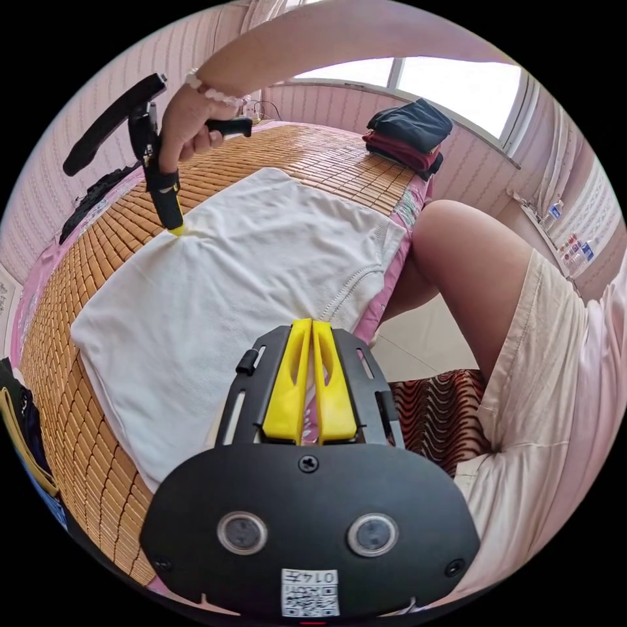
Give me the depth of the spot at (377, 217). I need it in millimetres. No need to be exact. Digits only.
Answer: 308
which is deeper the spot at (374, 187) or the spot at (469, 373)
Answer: spot at (374, 187)
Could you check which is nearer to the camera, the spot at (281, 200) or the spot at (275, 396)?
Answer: spot at (275, 396)
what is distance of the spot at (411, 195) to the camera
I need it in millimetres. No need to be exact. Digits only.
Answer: 418
